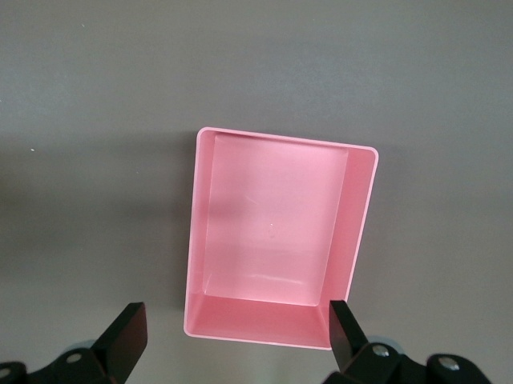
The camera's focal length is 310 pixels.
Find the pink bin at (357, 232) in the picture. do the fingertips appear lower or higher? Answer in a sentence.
The fingertips are lower in the picture.
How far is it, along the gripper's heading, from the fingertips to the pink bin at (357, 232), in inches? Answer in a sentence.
Depth-wise, along the approach, the pink bin at (357, 232) lies in front of the fingers by 10.8 inches.
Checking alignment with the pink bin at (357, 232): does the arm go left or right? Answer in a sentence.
The lateral correction needed for the pink bin at (357, 232) is to the right.
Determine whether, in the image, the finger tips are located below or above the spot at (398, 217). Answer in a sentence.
In the image, the finger tips are below the spot at (398, 217).
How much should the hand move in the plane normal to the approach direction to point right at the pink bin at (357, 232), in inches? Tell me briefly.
Shift 6.0 inches right and 1.1 inches down.
